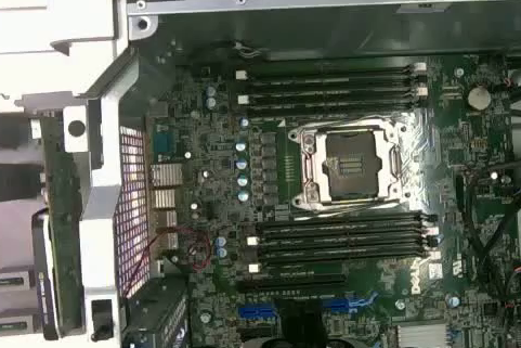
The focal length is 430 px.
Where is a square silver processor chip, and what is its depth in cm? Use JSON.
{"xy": [352, 157], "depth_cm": 35.9}
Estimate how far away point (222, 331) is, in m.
0.356
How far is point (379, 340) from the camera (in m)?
0.359
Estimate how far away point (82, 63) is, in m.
0.212
